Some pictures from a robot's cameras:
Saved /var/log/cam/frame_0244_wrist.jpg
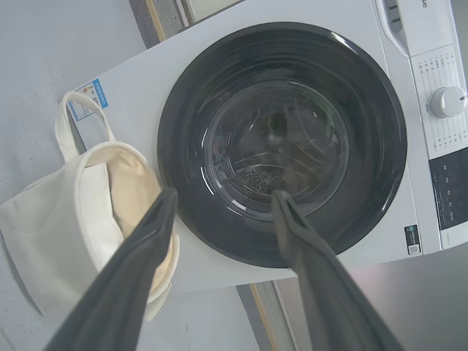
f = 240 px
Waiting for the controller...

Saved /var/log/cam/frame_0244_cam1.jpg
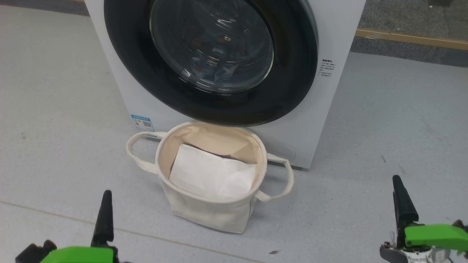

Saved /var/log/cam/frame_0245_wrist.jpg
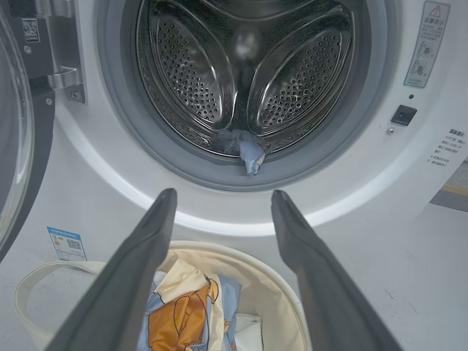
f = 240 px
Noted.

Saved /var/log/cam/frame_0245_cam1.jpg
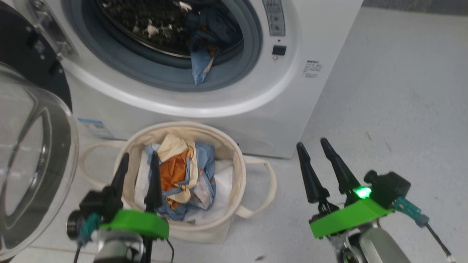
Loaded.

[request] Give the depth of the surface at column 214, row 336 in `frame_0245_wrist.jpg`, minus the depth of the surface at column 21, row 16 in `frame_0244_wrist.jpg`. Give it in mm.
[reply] -231mm
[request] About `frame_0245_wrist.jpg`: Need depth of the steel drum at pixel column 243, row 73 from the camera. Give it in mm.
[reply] 560mm
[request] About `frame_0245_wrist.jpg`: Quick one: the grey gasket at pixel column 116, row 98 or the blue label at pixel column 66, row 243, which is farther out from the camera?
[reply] The blue label
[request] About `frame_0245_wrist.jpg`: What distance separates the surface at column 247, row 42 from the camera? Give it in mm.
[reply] 527mm
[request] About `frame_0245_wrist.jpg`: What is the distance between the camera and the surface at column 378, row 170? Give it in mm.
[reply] 323mm
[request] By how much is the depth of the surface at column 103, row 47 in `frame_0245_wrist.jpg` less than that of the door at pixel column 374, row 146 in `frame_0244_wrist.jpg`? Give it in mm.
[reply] 172mm
